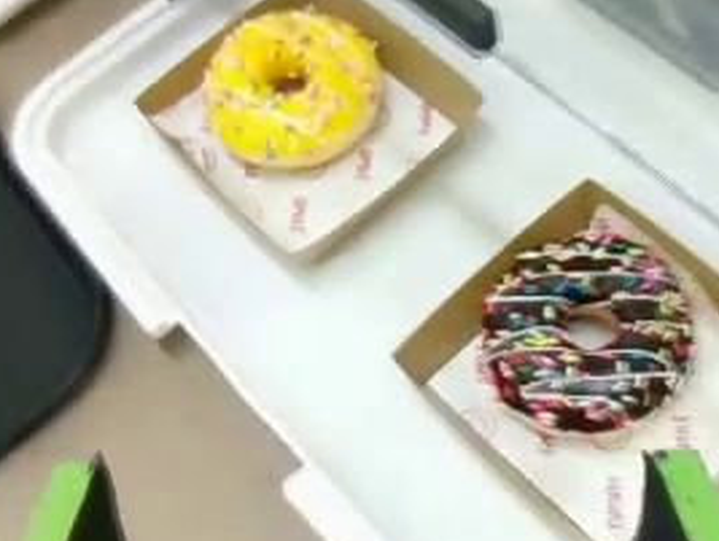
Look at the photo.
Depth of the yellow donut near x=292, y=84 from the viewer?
Around 51.6 centimetres
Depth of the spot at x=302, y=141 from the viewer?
Around 48.2 centimetres
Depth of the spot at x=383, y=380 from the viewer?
Around 45.2 centimetres
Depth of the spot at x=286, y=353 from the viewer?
Around 46.6 centimetres
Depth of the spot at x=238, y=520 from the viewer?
Around 43.9 centimetres
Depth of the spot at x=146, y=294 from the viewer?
Around 47.0 centimetres
